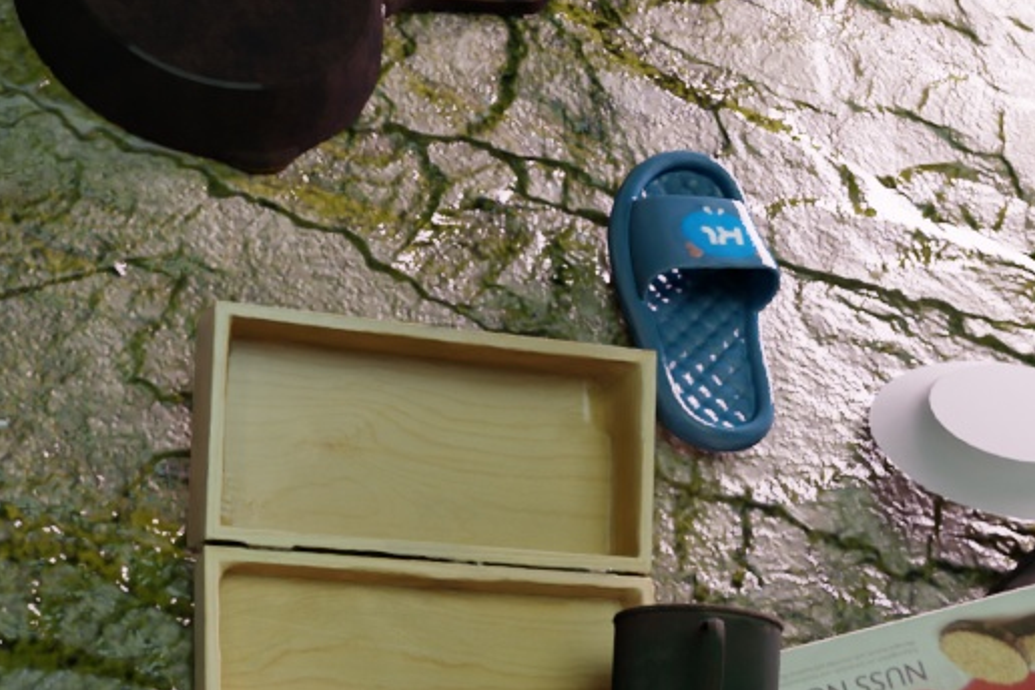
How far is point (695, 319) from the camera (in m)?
1.08
